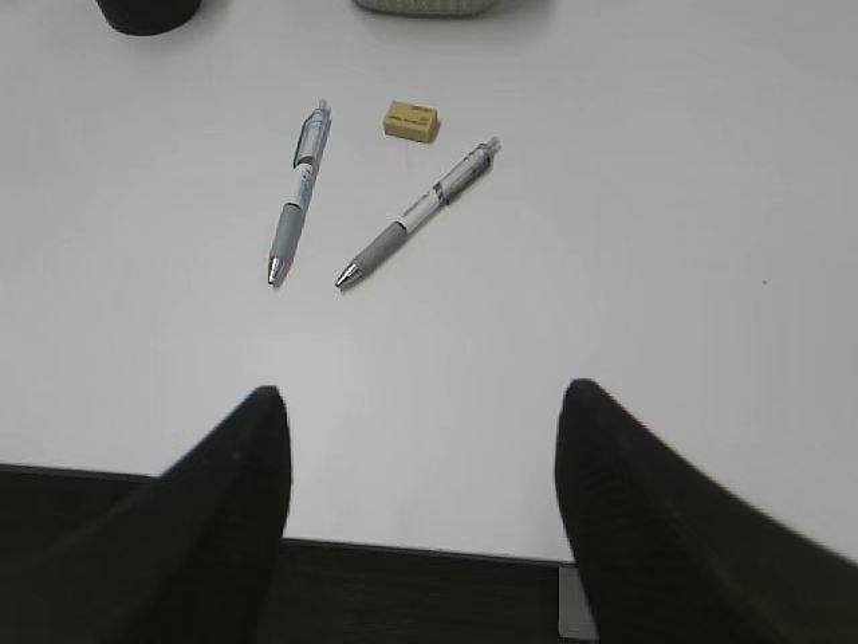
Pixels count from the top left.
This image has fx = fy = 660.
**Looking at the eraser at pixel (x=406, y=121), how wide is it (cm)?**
Close to 2.3 centimeters.

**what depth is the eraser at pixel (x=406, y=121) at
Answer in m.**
That's 0.434 meters.

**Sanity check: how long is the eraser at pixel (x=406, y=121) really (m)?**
0.035 meters.

